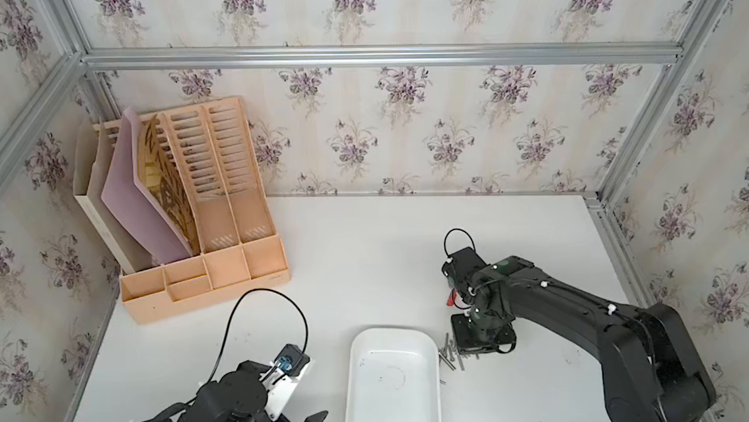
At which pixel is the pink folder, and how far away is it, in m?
(156, 236), 0.935 m
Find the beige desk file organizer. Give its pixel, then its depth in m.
(202, 161), 1.120 m
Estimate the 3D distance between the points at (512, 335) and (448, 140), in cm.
52.6
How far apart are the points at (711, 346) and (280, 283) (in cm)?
86.9
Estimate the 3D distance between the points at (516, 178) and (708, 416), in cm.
64.9
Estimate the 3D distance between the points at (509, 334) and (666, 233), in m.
0.516
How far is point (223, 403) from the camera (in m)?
0.491
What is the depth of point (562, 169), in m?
1.234
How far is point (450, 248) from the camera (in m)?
0.799
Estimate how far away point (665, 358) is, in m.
0.535
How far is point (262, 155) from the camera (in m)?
1.181
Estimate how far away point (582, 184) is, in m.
1.267
